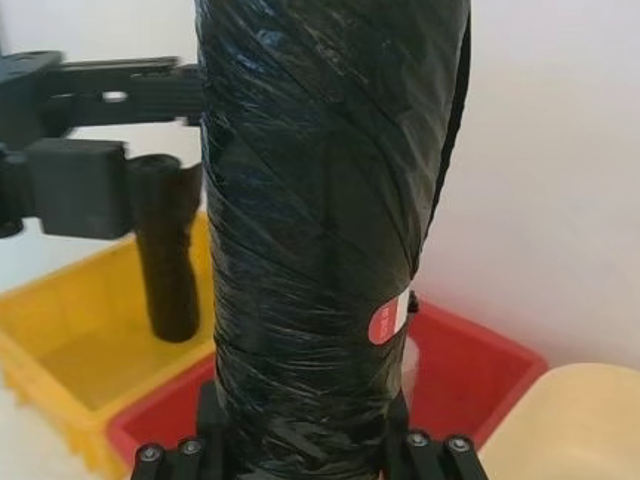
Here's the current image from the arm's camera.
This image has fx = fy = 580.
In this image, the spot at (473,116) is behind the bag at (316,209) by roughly thirteen inches.
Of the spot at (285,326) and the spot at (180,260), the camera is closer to the spot at (285,326).
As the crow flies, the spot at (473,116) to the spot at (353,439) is thirteen inches.
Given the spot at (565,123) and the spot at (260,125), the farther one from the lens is the spot at (565,123).
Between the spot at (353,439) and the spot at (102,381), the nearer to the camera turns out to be the spot at (353,439).
